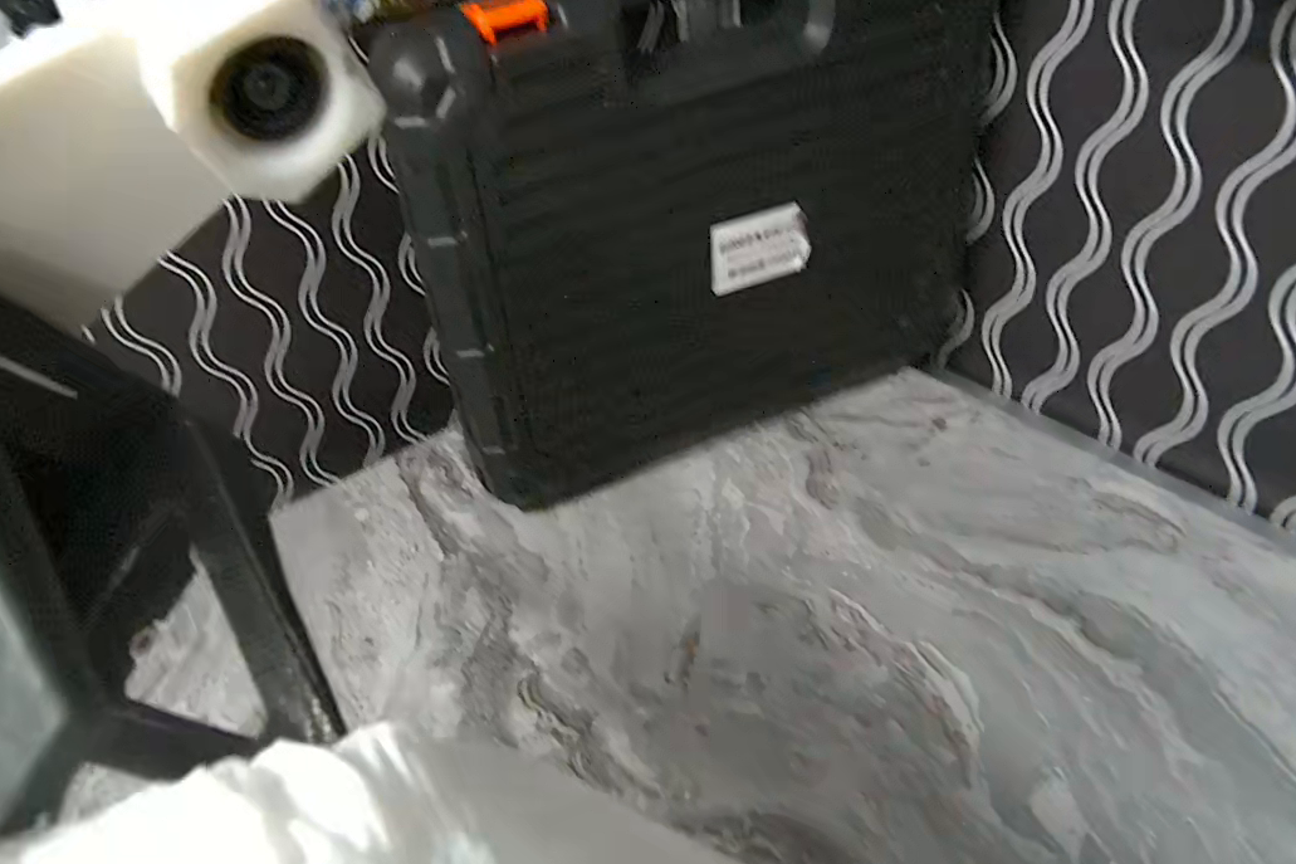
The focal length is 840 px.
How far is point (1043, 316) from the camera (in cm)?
58.1
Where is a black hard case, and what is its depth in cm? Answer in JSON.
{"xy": [575, 151], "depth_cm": 45.0}
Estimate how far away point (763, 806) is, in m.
0.394
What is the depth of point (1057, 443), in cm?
55.2
